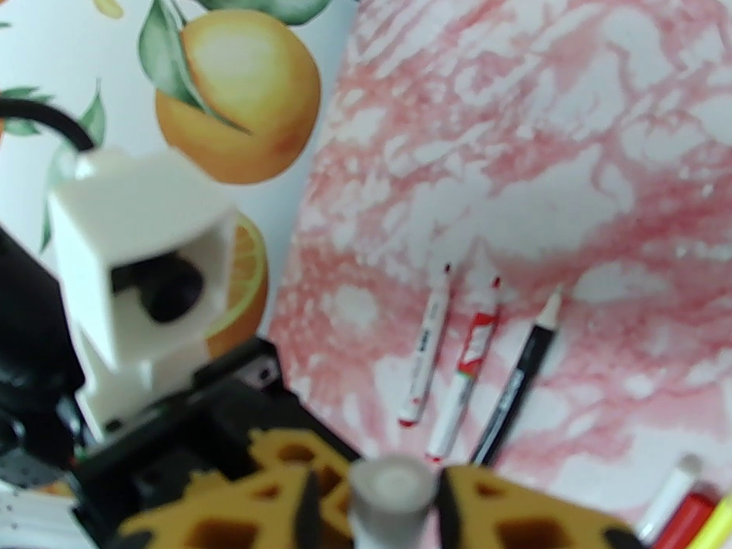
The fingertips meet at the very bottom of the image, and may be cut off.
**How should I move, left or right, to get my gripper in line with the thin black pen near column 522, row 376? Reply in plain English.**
The answer is right.

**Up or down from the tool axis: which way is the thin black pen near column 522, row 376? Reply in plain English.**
Go down.

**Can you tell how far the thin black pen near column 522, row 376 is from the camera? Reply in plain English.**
It's roughly 30.0 cm from the lens.

